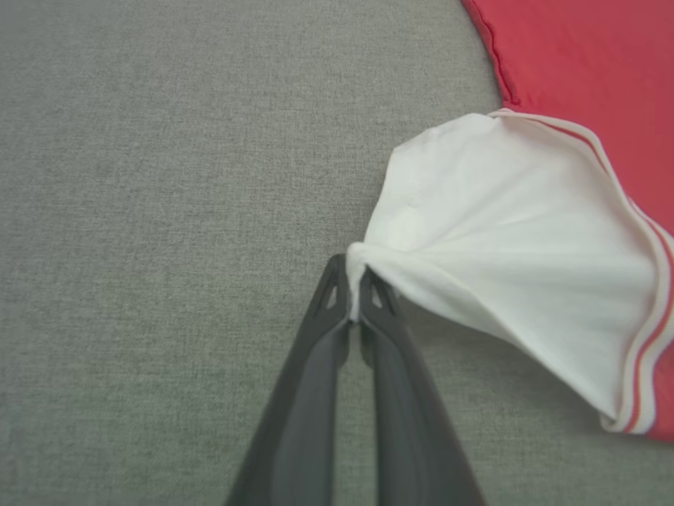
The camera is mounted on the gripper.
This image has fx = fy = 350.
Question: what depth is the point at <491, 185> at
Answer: The depth is 5.7 inches.

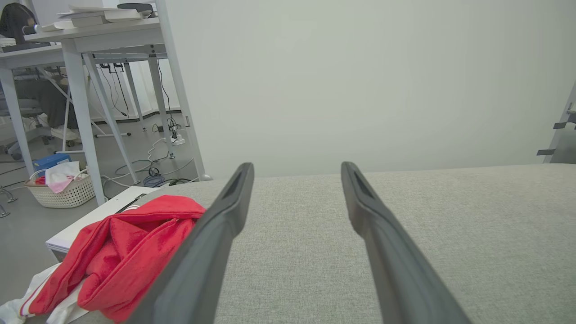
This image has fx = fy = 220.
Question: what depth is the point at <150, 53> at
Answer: The depth is 49.9 inches.

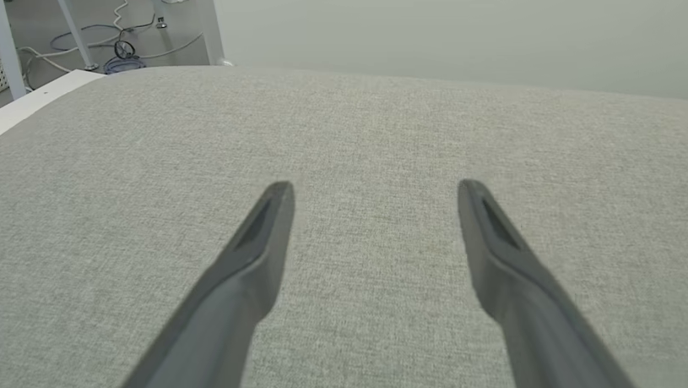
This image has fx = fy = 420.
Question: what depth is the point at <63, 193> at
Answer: The depth is 10.2 inches.

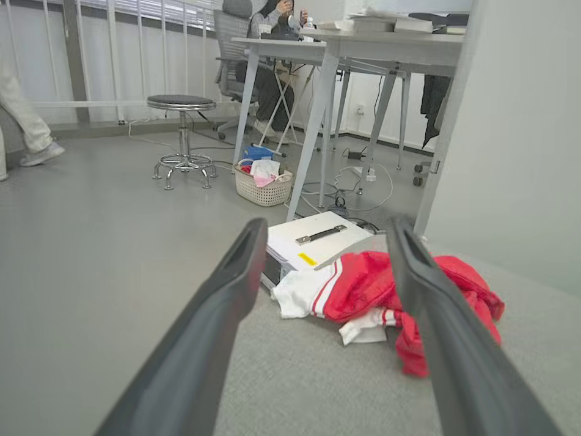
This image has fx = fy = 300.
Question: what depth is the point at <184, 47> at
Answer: The depth is 103.7 inches.

